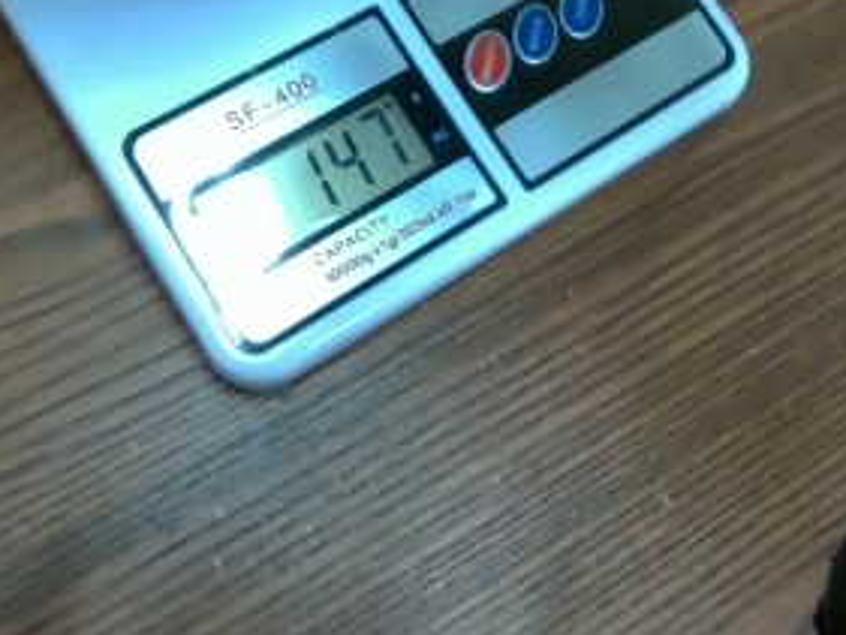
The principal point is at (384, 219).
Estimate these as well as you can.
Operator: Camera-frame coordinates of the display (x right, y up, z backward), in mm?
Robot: [-22, 4, -214]
